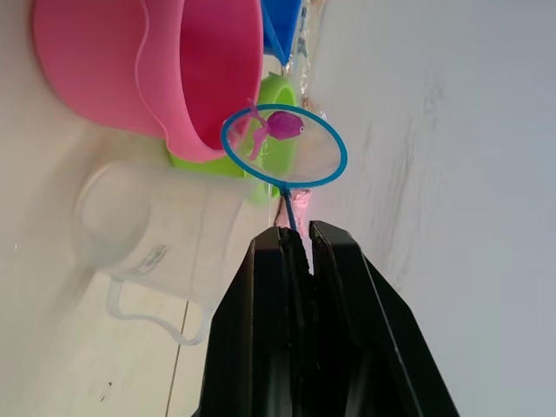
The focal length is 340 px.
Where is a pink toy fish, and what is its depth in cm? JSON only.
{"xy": [282, 125], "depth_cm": 19.7}
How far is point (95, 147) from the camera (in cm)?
20.2
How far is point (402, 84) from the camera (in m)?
0.703
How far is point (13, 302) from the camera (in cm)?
17.0
